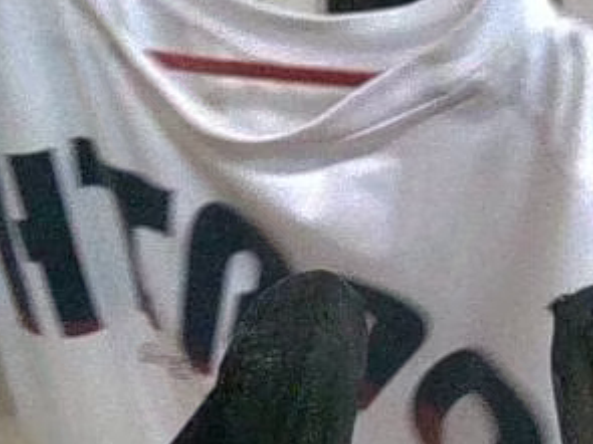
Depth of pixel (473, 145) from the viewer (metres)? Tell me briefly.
0.314 m, roughly.
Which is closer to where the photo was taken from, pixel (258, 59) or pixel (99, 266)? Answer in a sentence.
Pretty sure it's pixel (258, 59).
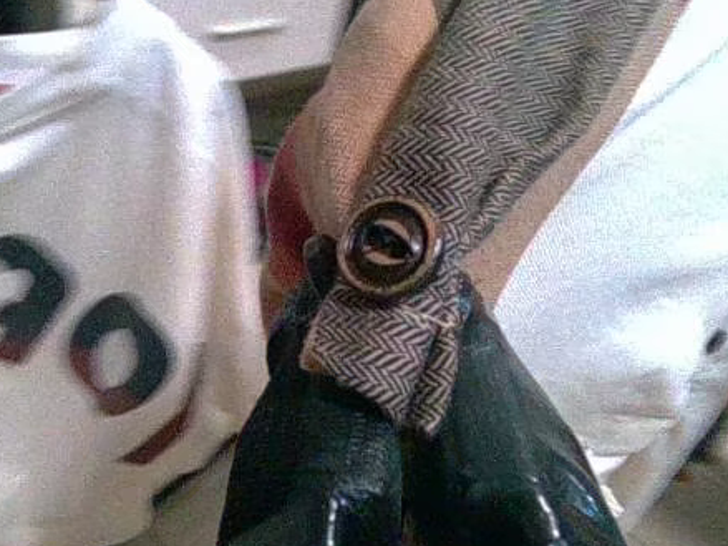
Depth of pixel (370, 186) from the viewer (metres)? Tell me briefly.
0.076 m, roughly.
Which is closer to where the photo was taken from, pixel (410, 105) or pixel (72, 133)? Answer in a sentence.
Pretty sure it's pixel (410, 105).
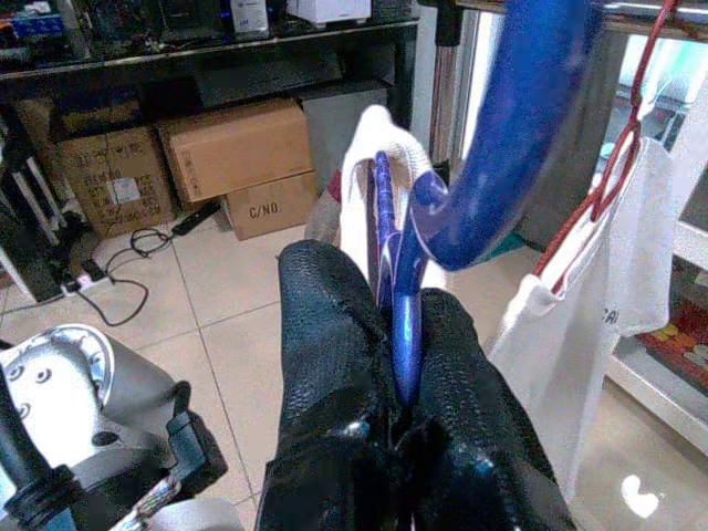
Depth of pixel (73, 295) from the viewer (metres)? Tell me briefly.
1.351 m, roughly.
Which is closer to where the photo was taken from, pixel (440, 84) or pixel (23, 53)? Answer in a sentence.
Pretty sure it's pixel (440, 84).
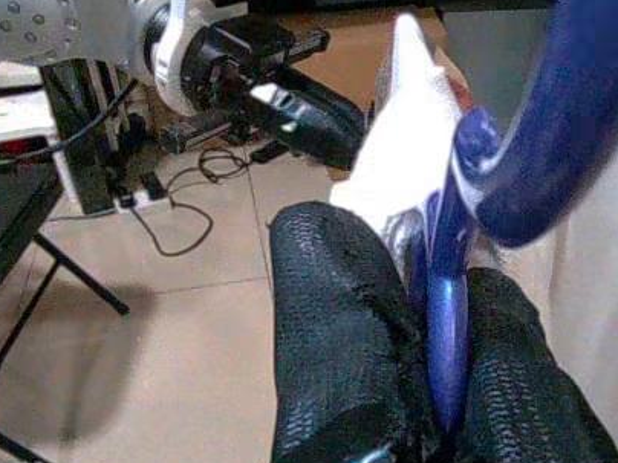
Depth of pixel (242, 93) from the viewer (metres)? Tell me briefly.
0.300 m, roughly.
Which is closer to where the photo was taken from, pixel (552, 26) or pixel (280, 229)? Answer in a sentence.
Pretty sure it's pixel (552, 26).
